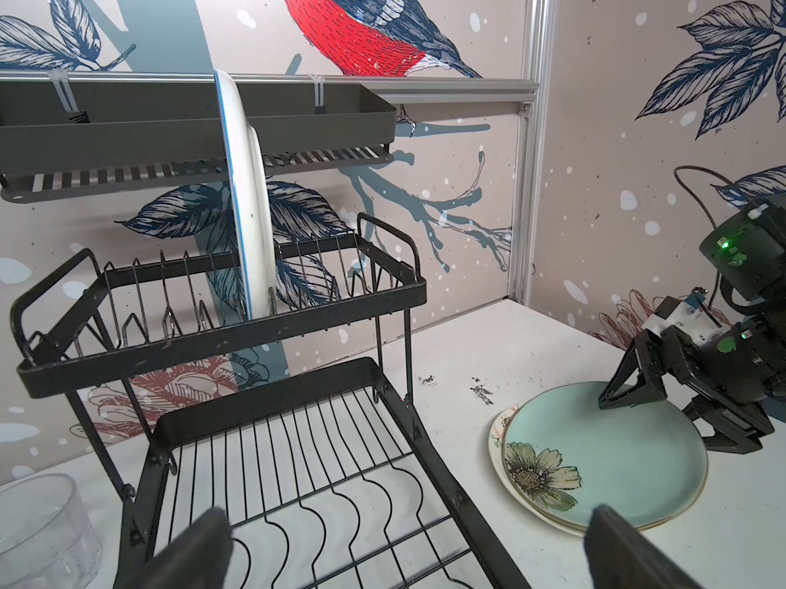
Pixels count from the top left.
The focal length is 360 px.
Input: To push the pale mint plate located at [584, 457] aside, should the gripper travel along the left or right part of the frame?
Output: right
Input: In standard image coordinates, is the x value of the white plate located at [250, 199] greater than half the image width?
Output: no
